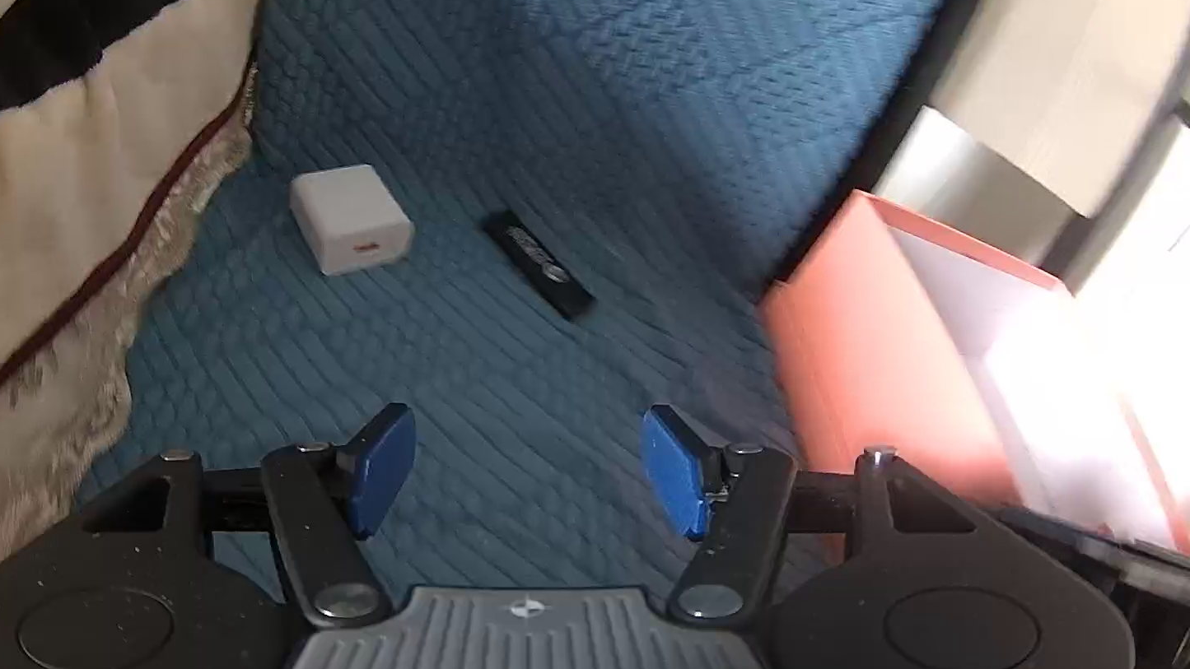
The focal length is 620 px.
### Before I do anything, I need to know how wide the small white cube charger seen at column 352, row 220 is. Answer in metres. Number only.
0.050

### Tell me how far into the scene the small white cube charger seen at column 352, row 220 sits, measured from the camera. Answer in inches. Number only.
11.1

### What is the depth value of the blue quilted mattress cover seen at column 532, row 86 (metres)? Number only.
0.316

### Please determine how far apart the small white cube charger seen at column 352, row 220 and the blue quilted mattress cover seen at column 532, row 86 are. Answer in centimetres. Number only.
11.8

